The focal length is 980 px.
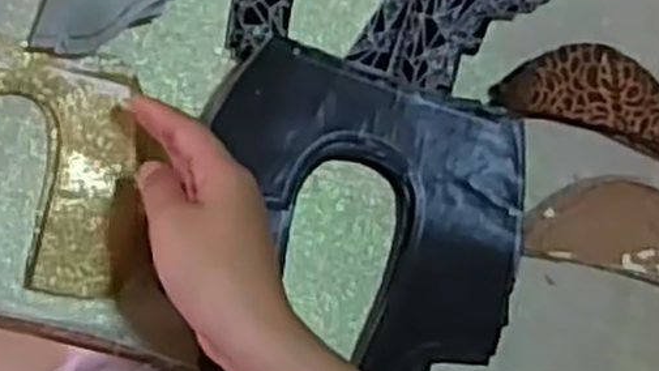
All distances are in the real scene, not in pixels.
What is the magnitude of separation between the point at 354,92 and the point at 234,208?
0.138 meters

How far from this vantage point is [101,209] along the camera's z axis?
1.648ft

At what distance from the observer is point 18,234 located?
0.514 m

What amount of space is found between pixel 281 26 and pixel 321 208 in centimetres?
10.5

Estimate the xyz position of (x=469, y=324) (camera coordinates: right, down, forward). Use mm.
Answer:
(75, 76, 554)

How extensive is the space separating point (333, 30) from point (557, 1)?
0.141m

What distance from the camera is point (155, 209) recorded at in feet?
1.397

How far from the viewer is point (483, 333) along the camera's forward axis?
1.822 ft

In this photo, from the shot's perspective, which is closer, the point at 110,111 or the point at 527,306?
the point at 110,111

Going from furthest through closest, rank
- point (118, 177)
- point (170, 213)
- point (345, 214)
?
point (345, 214) > point (118, 177) > point (170, 213)

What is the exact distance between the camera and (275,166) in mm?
525

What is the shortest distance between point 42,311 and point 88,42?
0.476ft

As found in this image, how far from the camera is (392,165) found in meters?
0.545

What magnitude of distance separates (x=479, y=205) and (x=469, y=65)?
0.085m

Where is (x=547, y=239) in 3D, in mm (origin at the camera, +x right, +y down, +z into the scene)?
(123, 31, 585)

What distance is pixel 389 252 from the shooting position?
562 millimetres

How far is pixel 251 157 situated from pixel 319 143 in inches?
1.52

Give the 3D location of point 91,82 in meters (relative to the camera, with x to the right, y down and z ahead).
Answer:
(-0.126, -0.055, 0.509)

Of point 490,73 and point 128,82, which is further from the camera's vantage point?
point 490,73

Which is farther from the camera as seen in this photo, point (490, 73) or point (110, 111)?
point (490, 73)

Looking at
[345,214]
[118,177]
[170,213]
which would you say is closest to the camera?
[170,213]

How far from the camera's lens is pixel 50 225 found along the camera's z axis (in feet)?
1.637

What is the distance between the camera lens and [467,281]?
1.813ft
